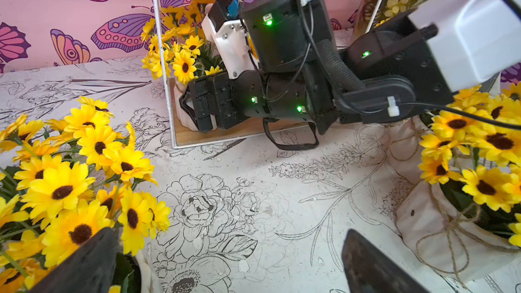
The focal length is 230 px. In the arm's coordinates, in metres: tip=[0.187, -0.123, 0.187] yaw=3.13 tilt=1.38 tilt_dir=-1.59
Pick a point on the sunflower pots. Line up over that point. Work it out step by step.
Sunflower pots: pixel (178, 55)
Spot straight below the gripper: below the image
Gap right in the image ≈ -0.070 m
Gap up in the image ≈ 0.257 m
Image right, in the arm's axes = (cos(yaw), sin(yaw)) = (cos(3.13), sin(3.13)) = (-1.000, 0.012)
Image up, in the arm's axes = (-sin(yaw), cos(yaw)) = (-0.012, -1.000)
Move = gap right × image right + gap up × image up = -0.070 × (-1.000, 0.012) + 0.257 × (-0.012, -1.000) = (0.067, -0.258) m
New position = tip + move = (0.187, -0.123) + (0.067, -0.258) = (0.254, -0.381) m
Distance to move = √(0.067² + (-0.258)²) = 0.267 m
Lined up already (within 0.02 m)? 0.267 ≥ 0.02, so no
